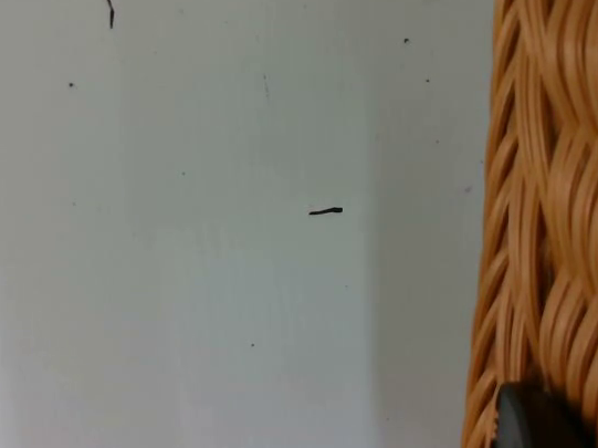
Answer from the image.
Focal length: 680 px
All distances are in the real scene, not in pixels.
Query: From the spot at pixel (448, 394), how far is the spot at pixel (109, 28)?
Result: approximately 194 mm
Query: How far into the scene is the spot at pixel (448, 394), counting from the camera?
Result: approximately 286 mm
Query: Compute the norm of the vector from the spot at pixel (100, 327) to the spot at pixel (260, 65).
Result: approximately 100 mm
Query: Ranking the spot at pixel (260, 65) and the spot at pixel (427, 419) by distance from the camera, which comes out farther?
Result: the spot at pixel (427, 419)
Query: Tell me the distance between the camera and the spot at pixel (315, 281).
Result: approximately 248 mm
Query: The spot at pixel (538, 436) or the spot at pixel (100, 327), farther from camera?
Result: the spot at pixel (100, 327)
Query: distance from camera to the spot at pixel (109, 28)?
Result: approximately 210 mm
